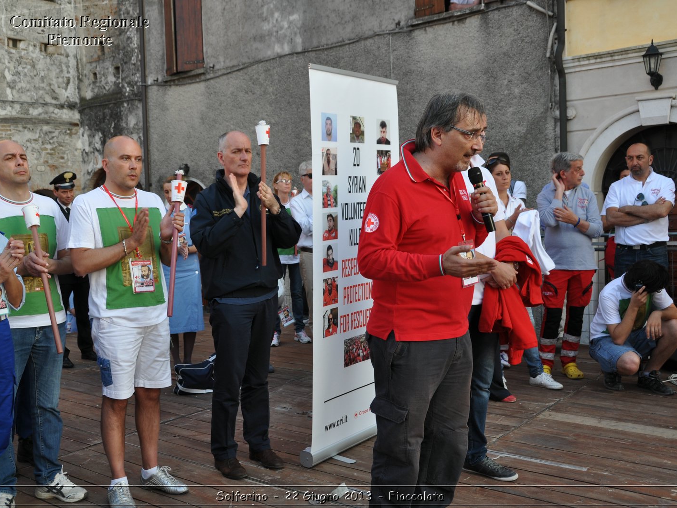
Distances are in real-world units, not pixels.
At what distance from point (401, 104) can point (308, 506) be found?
24.3 ft

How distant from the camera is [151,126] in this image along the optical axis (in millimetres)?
14113

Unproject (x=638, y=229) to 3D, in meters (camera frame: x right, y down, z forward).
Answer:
(2.93, -0.24, 6.59)

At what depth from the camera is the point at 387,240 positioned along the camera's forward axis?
112 inches

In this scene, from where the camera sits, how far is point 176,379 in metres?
6.66

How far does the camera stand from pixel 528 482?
3.93 metres

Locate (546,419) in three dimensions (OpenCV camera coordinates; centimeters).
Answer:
(159, 126, 513)

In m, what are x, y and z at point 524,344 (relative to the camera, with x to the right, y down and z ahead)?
(1.12, 0.55, 4.06)

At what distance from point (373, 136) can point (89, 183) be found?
12372 millimetres

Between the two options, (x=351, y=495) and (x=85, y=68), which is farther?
(x=85, y=68)

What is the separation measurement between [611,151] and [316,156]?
555 cm

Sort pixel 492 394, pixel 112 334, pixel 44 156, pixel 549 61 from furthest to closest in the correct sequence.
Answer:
1. pixel 44 156
2. pixel 549 61
3. pixel 492 394
4. pixel 112 334

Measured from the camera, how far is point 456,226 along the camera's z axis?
3000 mm

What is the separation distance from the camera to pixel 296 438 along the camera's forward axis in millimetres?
4763

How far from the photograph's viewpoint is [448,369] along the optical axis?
3.02m

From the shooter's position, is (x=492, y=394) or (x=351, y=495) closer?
(x=351, y=495)

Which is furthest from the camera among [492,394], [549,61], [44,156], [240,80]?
[44,156]

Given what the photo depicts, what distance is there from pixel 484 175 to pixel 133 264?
198 centimetres

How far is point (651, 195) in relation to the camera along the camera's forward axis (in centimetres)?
655

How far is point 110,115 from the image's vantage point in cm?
1483

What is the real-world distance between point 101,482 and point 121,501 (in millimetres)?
565

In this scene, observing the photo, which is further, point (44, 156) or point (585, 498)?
point (44, 156)

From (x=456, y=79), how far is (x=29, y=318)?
23.3ft
